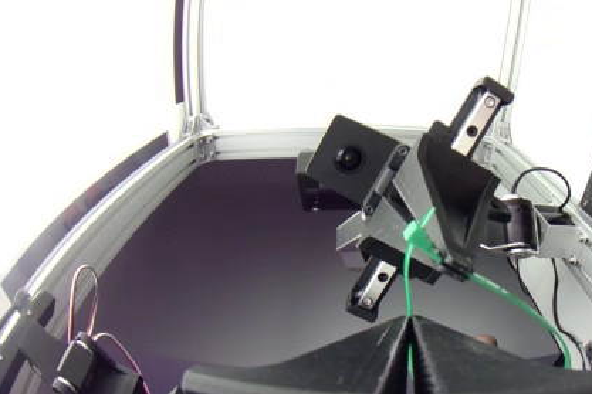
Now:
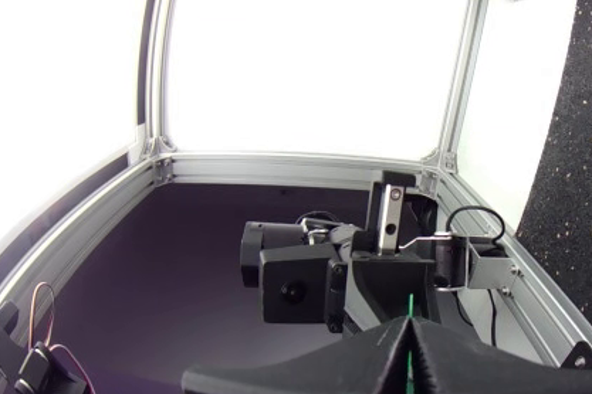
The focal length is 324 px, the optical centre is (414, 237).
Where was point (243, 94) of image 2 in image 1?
[287, 66]
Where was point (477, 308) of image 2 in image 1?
[535, 279]
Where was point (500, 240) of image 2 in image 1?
[565, 208]
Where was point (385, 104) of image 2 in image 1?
[436, 73]
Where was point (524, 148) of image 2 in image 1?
[585, 116]
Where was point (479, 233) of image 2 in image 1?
[544, 200]
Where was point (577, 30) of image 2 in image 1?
out of view
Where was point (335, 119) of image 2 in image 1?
[385, 89]
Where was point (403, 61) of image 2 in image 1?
[453, 30]
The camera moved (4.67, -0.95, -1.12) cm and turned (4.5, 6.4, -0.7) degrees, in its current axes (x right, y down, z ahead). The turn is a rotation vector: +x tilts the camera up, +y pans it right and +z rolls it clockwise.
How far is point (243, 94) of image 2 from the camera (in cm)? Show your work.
In image 1: (287, 66)
Lens distortion: too large to triangulate
Depth ≈ 62.6 cm
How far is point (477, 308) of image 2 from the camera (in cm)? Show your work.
In image 1: (535, 279)
Lens distortion: too large to triangulate
Depth ≈ 63.7 cm
